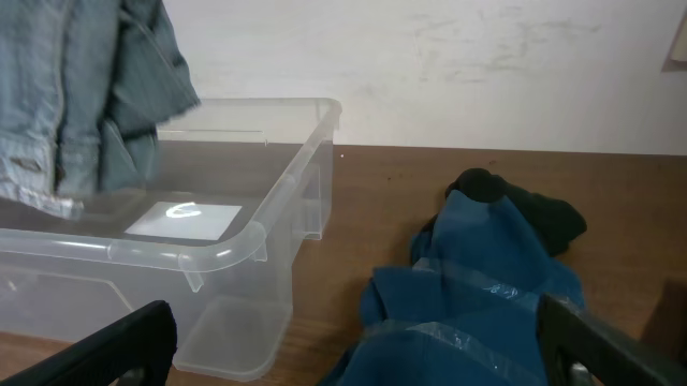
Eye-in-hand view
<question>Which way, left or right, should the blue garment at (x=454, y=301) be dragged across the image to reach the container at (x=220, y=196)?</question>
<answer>Left</answer>
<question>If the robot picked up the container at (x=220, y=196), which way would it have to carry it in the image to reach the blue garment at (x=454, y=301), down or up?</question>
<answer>Down</answer>
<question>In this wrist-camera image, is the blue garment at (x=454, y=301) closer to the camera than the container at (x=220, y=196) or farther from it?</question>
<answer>Closer</answer>
